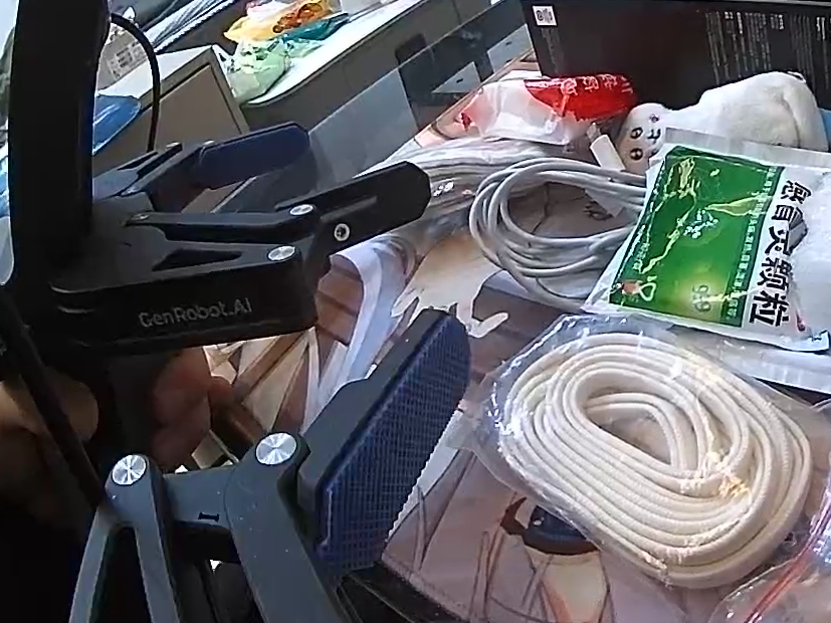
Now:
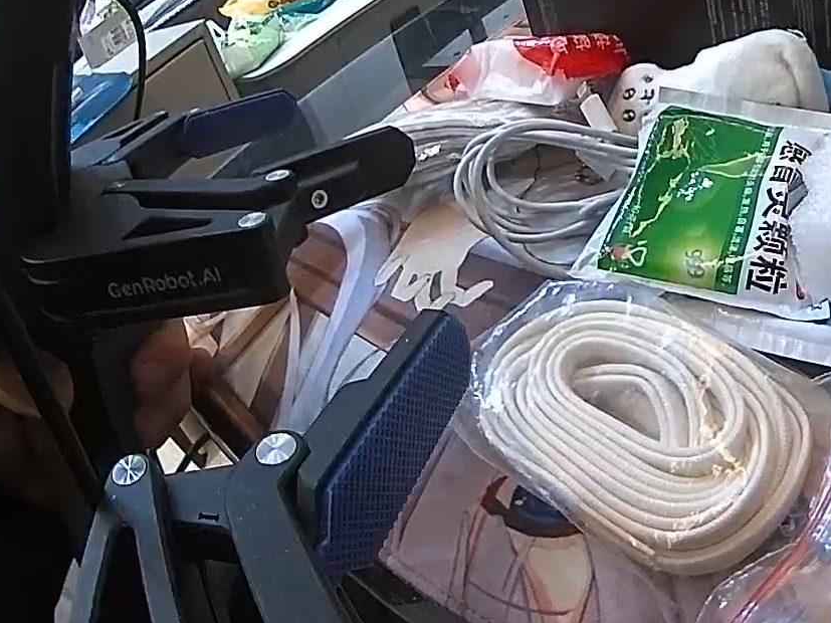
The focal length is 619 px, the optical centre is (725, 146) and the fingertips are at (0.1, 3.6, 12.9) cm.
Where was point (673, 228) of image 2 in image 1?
[681, 265]
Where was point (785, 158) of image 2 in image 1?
[786, 197]
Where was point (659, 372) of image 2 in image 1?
[669, 400]
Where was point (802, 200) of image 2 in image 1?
[802, 239]
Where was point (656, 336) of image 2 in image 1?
[666, 366]
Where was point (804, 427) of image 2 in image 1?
[805, 450]
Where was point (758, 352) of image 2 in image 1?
[761, 381]
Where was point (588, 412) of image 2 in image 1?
[602, 438]
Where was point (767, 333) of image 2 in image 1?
[769, 363]
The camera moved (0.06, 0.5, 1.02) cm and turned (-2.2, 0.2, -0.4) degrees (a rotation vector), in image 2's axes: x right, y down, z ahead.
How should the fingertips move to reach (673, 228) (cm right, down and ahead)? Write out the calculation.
In image 1: (681, 265)
Lens distortion: small
With the camera's turn undone = (681, 265) rotated by (2.2, -0.2, 0.4) degrees = (678, 240)
Parallax in y = 240 - 228 = 12 px
Pixels from centre = 240 - 146 = 94 px
Depth = (focal length * move down - pixels from centre * move ahead) / parallax = (619 * 0.5 - 94 * 1.02) / 12 = (309.5 - 95.88) / 12 = 213.62 / 12 = 17.8 cm
Right of the camera = (x - centre x) * depth / focal length = (673 - 725) * 17.8 / 619 = -1.5 cm
Down from the camera = (y - centre y) * depth / focal length = (228 - 146) * 17.8 / 619 = 2.4 cm
From the fingertips = (right, down, depth) - fingertips = (-1.5, 2.4, 17.8) - (0.1, 3.6, 12.9) = (-1.6, -1.2, 4.9) cm
Would closing now pinch that exact spot? no
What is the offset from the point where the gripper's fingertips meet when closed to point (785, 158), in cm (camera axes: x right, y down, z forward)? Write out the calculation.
In image 1: (786, 197)
Lens distortion: small
With the camera's turn undone = (786, 197) rotated by (2.2, -0.2, 0.4) degrees = (783, 174)
Parallax in y = 174 - 158 = 16 px
Pixels from centre = 174 - 146 = 28 px
Depth = (focal length * move down - pixels from centre * move ahead) / parallax = (619 * 0.5 - 28 * 1.02) / 16 = (309.5 - 28.56) / 16 = 280.94 / 16 = 17.6 cm
Right of the camera = (x - centre x) * depth / focal length = (785 - 725) * 17.6 / 619 = 1.7 cm
Down from the camera = (y - centre y) * depth / focal length = (158 - 146) * 17.6 / 619 = 0.3 cm
From the fingertips = (right, down, depth) - fingertips = (1.7, 0.3, 17.6) - (0.1, 3.6, 12.9) = (1.6, -3.3, 4.7) cm
Would closing now pinch that exact spot? no
